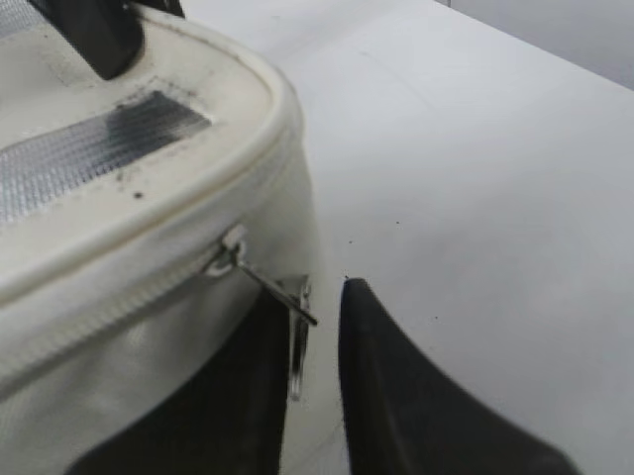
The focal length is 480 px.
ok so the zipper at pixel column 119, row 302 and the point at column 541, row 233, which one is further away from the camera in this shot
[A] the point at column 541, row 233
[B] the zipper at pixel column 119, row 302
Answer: [A]
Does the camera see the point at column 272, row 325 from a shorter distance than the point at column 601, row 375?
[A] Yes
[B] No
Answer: [A]
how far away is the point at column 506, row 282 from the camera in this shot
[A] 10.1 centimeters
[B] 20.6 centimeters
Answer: [B]
